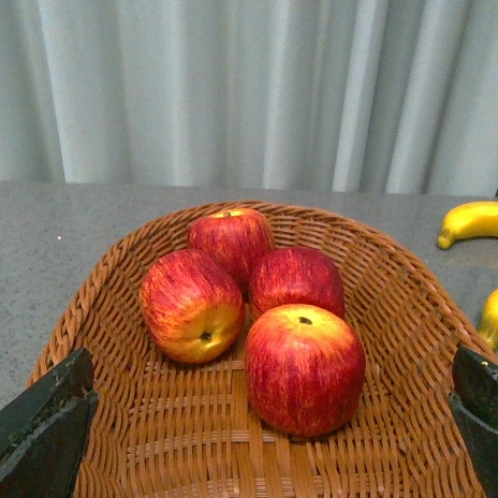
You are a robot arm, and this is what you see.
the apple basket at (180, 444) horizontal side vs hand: left
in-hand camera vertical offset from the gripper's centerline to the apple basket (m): 0.14 down
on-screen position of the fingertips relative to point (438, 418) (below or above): above
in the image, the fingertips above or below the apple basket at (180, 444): above
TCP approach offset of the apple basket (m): 0.08
